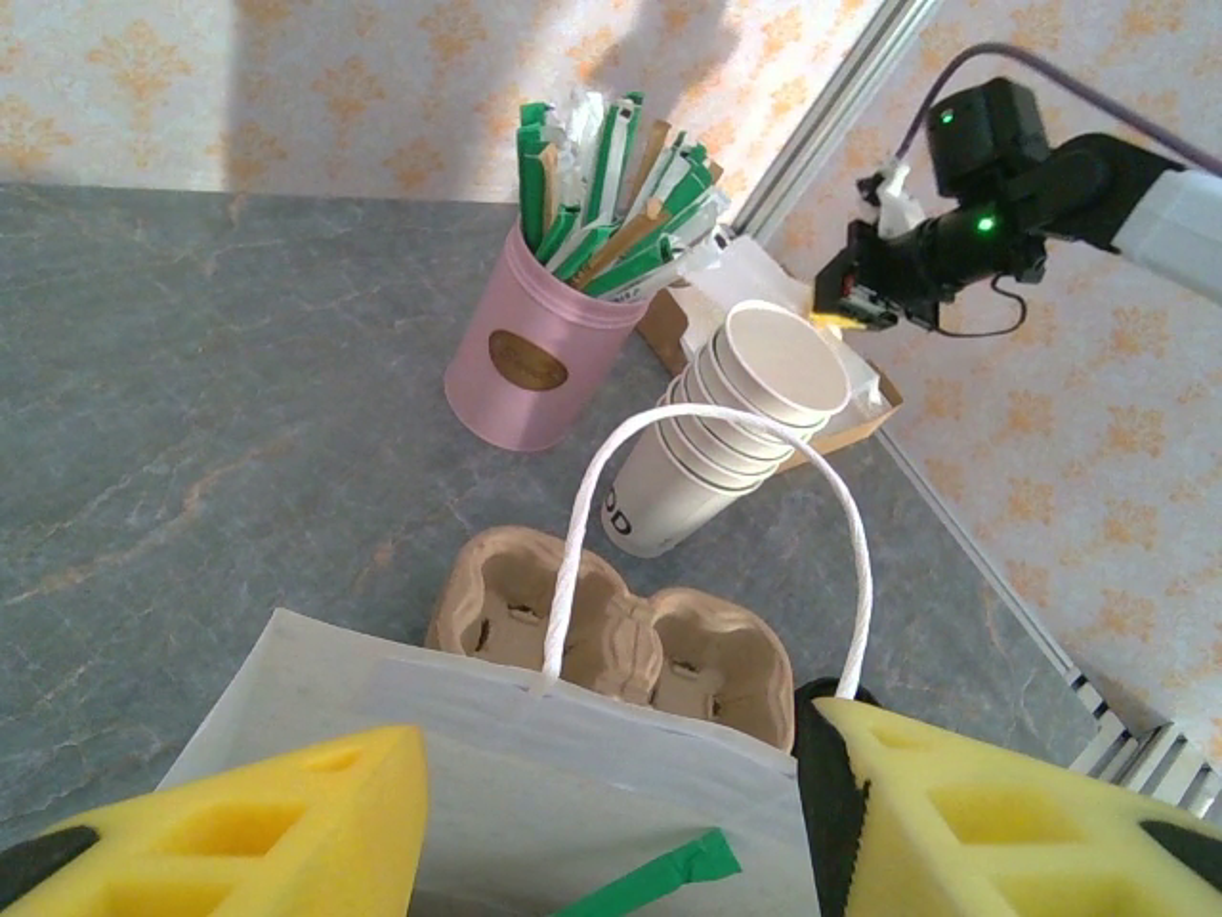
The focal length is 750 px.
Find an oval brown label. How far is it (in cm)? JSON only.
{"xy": [520, 362], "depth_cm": 50.2}
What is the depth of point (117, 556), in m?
0.40
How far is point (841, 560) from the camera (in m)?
0.66
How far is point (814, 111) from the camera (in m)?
0.89
